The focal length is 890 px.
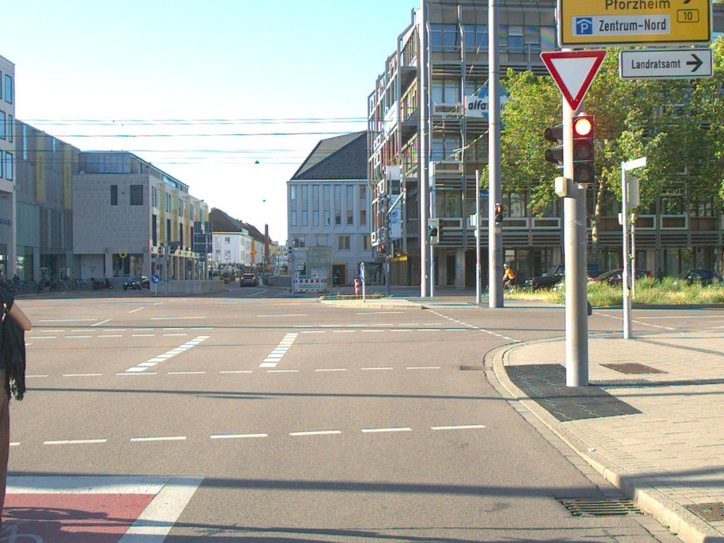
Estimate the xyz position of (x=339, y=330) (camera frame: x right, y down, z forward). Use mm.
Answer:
(-512, 1308, 20898)

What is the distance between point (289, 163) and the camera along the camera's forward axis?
37156 mm

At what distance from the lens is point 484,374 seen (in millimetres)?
12644

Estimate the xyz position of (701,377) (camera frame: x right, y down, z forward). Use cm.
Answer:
(447, 133, 1159)

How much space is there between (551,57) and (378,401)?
4686mm

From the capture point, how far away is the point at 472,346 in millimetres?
16943

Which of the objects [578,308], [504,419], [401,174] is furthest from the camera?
[401,174]

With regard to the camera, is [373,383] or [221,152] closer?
[373,383]

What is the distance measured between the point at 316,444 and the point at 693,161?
6596 cm

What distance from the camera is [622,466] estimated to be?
21.7 feet

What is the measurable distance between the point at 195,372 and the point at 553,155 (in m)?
50.6

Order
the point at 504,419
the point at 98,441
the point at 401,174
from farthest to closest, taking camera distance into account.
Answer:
the point at 401,174 > the point at 504,419 > the point at 98,441

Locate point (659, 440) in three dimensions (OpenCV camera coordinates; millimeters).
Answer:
(2581, 1394, 7634)

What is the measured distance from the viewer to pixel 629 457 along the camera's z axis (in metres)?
7.07

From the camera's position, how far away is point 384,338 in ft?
61.5

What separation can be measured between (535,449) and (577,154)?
50.3m

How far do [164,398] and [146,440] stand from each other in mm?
2352

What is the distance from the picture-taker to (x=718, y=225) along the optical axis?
225 feet

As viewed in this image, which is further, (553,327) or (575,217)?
(575,217)

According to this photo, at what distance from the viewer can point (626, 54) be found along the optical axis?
13.1m

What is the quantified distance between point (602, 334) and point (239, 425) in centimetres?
1281

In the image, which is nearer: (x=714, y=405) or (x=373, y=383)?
(x=714, y=405)

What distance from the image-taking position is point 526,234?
67158 mm
